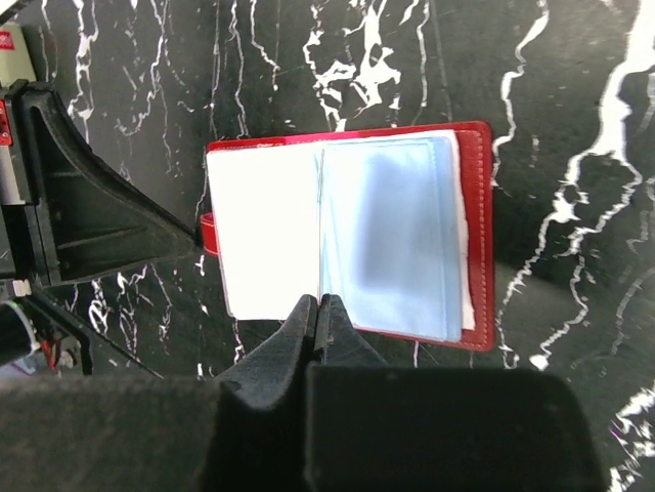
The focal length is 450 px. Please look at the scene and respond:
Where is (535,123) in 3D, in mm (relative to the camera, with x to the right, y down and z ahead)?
(80, -47, 166)

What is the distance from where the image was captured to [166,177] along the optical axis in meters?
0.295

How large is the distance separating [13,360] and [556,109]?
1.772 ft

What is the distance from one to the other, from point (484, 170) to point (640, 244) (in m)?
0.063

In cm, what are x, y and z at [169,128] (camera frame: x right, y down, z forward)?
(-9.8, -7.3, 28.0)

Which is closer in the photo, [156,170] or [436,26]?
[436,26]

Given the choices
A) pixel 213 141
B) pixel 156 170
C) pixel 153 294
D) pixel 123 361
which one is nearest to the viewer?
pixel 213 141

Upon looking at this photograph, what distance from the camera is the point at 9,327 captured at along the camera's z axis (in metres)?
0.460

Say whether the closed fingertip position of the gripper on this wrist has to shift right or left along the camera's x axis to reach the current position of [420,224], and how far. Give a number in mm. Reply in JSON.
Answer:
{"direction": "right", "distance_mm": 44}

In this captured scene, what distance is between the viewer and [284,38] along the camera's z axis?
0.707 feet

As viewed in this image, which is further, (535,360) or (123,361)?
(123,361)

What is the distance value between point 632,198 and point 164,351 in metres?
0.338

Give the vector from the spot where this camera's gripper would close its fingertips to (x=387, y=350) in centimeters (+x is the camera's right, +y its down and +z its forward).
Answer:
(3.5, 3.7, 8.8)

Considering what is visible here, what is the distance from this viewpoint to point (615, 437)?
0.184m

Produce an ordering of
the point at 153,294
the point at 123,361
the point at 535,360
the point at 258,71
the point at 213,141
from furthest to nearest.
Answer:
the point at 123,361, the point at 153,294, the point at 213,141, the point at 258,71, the point at 535,360

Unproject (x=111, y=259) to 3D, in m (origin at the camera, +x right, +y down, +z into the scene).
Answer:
(-0.121, 0.008, 0.252)

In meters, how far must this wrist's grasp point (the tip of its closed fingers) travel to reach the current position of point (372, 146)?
0.084

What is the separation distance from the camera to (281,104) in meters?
0.227

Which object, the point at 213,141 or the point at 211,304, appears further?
the point at 211,304

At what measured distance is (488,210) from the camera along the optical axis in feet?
0.608

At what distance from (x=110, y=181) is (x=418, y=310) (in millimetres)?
173

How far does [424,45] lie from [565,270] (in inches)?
4.25

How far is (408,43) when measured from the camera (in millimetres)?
183

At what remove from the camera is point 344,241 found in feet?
0.705

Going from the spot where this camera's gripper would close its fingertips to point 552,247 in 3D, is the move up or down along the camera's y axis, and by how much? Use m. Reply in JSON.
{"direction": "up", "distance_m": 0.019}

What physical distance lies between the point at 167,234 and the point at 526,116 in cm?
20.2

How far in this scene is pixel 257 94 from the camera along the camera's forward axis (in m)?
0.234
